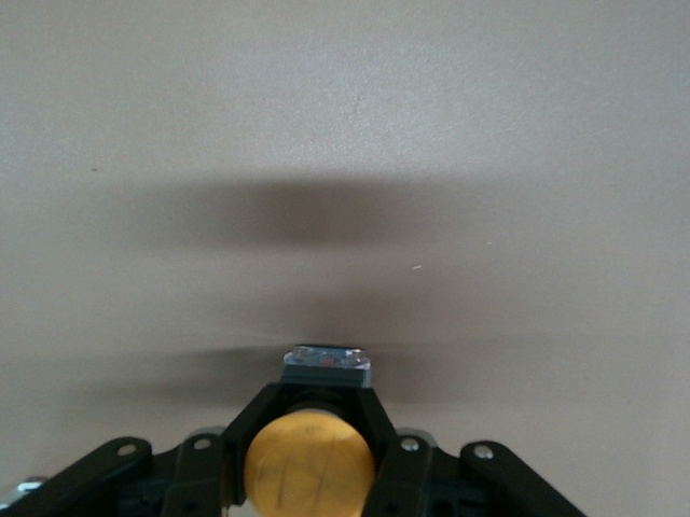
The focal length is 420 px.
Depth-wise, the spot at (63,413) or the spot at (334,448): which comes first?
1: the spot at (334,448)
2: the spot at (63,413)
1
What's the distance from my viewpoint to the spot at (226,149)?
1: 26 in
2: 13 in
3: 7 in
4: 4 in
3
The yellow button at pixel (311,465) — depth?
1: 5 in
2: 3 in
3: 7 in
1
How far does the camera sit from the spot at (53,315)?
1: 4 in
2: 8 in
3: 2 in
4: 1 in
2
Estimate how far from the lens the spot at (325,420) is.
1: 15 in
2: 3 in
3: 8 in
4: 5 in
4
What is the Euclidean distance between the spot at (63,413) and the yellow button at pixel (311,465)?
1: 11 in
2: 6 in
2
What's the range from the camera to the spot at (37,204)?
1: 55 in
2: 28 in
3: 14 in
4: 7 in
4
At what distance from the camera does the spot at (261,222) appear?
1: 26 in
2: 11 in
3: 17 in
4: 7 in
4
